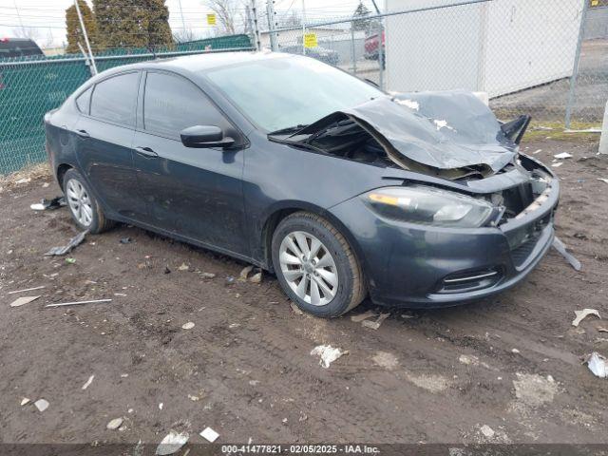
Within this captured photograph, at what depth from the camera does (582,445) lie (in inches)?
85.1

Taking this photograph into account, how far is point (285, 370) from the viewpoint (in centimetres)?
283

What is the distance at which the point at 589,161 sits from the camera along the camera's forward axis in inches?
237

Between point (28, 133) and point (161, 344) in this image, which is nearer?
point (161, 344)

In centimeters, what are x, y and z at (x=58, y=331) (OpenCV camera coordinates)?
(-175, 73, 347)

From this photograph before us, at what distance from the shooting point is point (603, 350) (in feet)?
9.02

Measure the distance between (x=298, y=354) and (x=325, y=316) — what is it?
38 cm

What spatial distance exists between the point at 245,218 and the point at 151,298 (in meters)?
1.08

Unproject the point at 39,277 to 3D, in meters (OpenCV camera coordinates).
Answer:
(-2.39, 0.45, 4.40)

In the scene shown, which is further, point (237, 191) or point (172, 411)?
point (237, 191)

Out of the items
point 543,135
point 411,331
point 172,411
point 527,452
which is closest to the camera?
point 527,452

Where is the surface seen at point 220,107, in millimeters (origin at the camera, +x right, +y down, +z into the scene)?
(-599, -866, 3504)

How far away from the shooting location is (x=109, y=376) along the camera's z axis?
2928 millimetres

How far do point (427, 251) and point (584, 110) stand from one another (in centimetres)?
848

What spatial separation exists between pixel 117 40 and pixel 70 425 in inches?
659

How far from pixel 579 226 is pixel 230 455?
140 inches

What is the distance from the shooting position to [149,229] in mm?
4434

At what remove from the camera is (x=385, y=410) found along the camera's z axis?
2.46 m

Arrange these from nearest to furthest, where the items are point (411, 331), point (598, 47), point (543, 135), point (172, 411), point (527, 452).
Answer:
point (527, 452)
point (172, 411)
point (411, 331)
point (543, 135)
point (598, 47)

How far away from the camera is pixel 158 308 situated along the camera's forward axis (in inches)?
145

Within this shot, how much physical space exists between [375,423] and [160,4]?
57.5 feet

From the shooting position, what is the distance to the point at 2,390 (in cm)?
290
